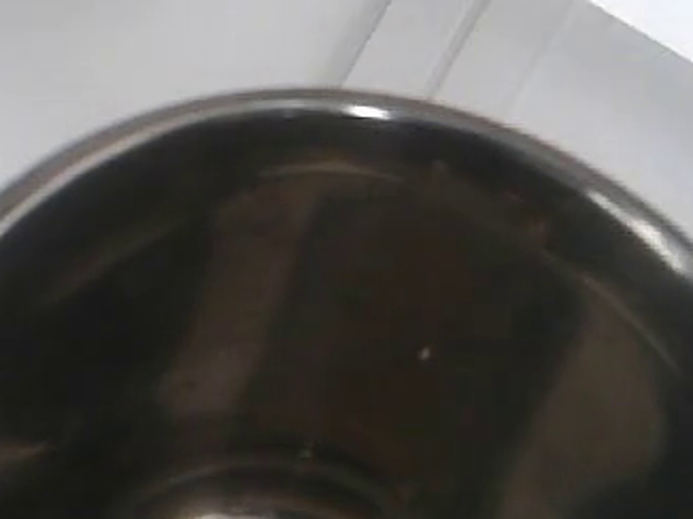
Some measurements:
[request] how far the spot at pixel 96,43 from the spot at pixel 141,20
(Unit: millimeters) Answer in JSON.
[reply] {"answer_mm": 37}
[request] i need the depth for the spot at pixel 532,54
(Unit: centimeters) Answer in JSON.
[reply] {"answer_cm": 81}
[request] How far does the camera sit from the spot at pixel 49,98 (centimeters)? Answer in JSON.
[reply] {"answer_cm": 74}
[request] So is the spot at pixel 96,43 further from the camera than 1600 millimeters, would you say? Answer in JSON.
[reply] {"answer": false}
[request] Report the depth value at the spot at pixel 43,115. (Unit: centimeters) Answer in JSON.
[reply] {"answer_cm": 73}
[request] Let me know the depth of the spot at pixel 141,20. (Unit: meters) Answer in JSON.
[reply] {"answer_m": 0.75}
